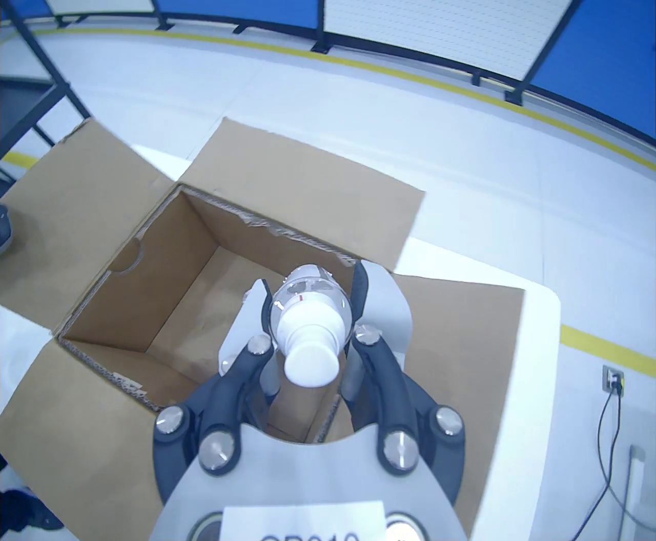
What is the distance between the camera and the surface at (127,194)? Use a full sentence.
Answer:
From the lens, the surface at (127,194) is about 0.29 meters away.
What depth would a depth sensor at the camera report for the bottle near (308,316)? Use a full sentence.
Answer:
The distance between the lens and the bottle near (308,316) is 0.09 meters.
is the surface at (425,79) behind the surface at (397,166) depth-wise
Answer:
Yes.
